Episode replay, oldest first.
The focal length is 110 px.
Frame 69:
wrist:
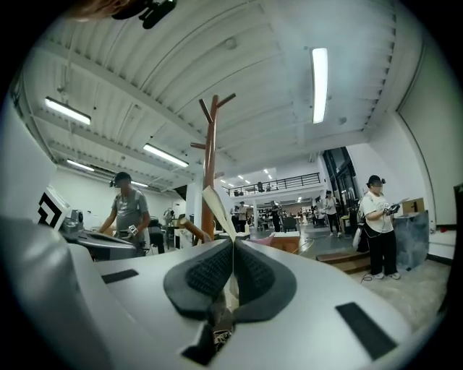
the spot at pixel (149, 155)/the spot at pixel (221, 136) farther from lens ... The spot at pixel (149, 155)
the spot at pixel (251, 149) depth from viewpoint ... 3.1 m
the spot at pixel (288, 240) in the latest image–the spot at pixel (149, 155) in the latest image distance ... 4.6 m
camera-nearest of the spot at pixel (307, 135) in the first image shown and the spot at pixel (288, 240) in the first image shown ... The spot at pixel (288, 240) in the first image shown
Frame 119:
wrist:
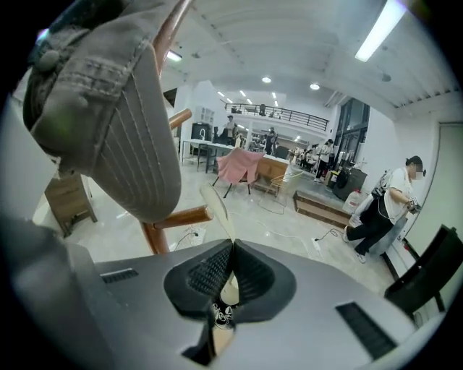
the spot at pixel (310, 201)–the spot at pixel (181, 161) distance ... 4.0 m
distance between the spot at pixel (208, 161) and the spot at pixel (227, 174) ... 1.4 m
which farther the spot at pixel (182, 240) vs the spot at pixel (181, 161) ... The spot at pixel (181, 161)
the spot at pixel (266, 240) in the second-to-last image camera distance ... 1.8 m
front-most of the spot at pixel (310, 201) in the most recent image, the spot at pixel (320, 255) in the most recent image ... The spot at pixel (320, 255) in the most recent image
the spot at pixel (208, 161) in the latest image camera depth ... 3.1 m
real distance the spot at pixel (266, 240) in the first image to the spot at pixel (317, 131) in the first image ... 2.8 m
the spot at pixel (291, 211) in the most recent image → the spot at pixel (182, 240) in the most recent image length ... 1.9 m
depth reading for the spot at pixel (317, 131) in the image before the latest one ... 2.2 m
